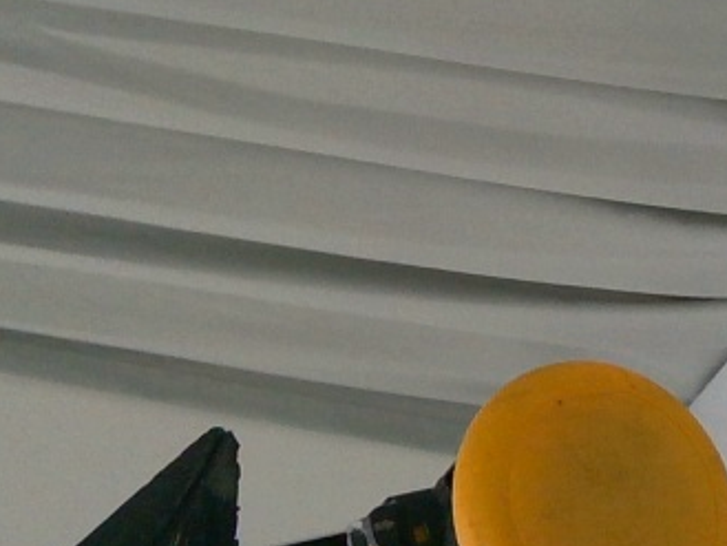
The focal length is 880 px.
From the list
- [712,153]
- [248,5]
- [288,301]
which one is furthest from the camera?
[288,301]

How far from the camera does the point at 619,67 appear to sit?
1.463 feet

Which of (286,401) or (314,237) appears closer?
(314,237)

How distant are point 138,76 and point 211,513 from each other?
1.463ft

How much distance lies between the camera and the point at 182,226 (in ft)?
2.09

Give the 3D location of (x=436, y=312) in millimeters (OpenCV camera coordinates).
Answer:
(61, 32, 723)

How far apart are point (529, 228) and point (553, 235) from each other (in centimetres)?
1.9

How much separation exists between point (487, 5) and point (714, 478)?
353mm

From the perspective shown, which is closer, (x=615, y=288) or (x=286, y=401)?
(x=615, y=288)

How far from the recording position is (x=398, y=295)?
2.318 ft

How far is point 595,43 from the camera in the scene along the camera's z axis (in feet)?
1.43

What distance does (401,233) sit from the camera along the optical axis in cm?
61.9

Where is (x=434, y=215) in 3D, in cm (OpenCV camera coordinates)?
(4.9, -3.9, 59.7)

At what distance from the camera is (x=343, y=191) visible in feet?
1.92

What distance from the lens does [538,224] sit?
598 mm

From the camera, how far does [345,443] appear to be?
886 mm

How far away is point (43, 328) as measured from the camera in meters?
0.85

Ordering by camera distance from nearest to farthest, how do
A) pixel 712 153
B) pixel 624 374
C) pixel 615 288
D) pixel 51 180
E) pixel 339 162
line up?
pixel 624 374, pixel 712 153, pixel 339 162, pixel 51 180, pixel 615 288

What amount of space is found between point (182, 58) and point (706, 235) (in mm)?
366

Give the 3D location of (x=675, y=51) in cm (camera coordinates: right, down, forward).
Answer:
(16.1, -11.4, 43.3)

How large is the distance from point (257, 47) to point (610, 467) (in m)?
0.41

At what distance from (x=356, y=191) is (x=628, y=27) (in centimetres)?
22.0

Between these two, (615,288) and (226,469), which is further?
(615,288)
